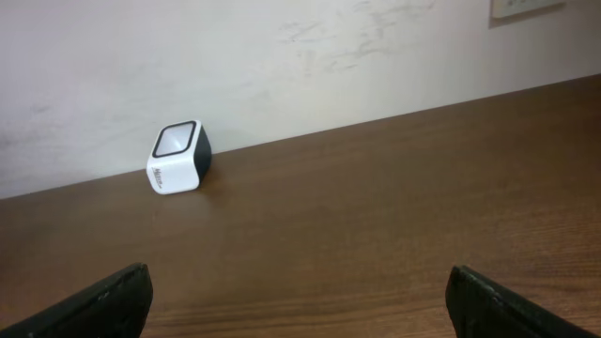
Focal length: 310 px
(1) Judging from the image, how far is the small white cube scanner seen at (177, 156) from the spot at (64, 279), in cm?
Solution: Around 23.0 centimeters.
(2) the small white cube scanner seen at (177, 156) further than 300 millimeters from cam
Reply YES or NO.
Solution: YES
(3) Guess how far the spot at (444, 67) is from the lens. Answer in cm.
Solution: Roughly 55.9 centimeters from the viewpoint.
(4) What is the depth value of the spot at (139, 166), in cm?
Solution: Roughly 67.3 centimeters from the viewpoint.
